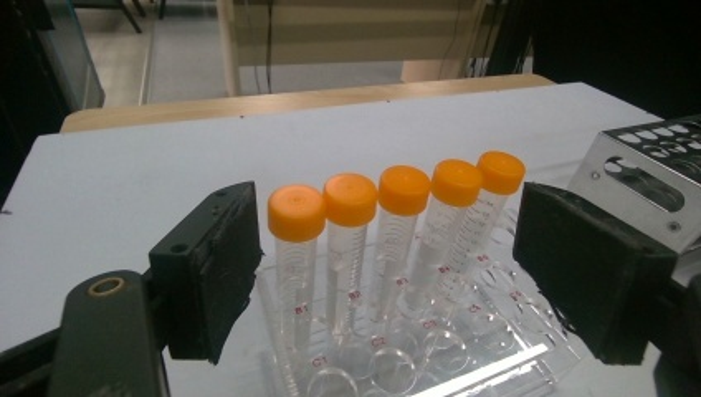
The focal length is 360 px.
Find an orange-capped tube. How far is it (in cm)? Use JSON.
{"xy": [349, 187], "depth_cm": 13.7}
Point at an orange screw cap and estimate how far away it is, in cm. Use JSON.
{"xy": [295, 202], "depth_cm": 12.7}
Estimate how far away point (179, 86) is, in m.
2.141
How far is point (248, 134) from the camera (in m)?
0.398
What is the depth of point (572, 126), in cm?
49.0
